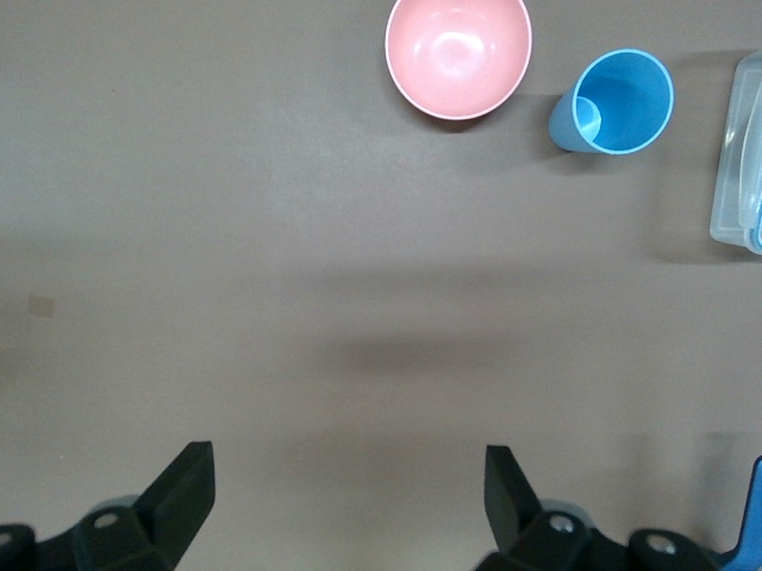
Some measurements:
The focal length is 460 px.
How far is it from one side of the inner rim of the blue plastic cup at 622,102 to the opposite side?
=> about 7.4cm
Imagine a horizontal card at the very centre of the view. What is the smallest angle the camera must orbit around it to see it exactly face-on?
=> about 11°
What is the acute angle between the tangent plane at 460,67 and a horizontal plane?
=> about 5°
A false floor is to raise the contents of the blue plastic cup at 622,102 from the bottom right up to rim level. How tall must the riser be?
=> about 10.2cm
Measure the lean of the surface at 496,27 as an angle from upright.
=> about 45°
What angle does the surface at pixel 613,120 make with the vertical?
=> about 7°
